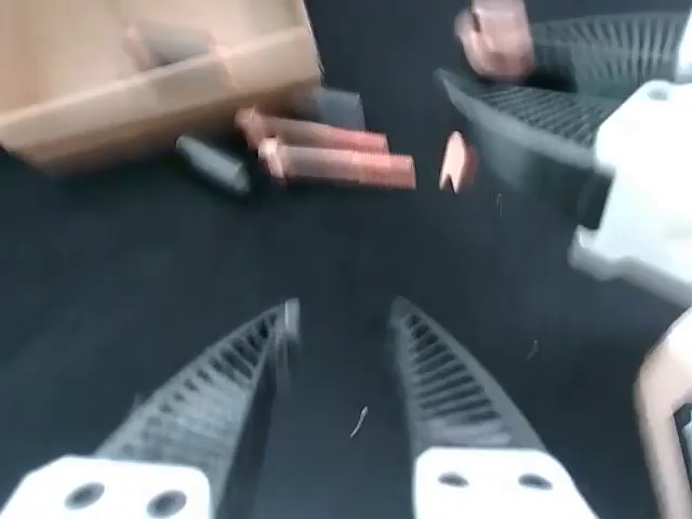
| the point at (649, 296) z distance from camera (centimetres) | 24.0 |
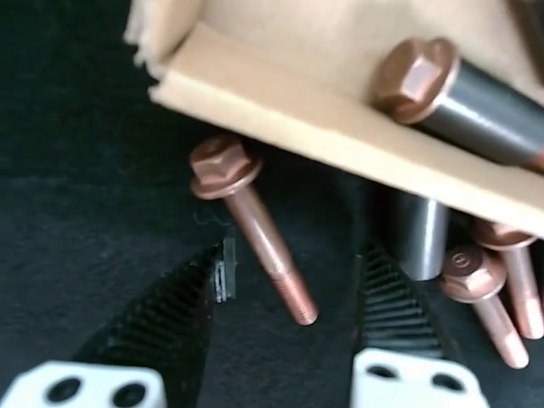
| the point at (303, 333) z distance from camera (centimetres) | 13.8 |
